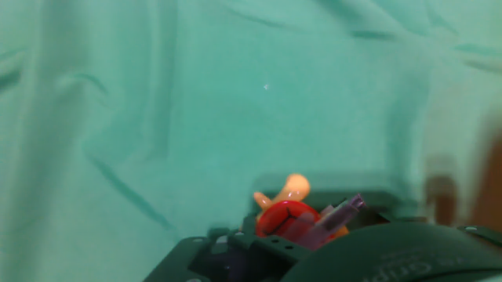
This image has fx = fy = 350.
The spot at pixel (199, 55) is 0 cm above the work surface.
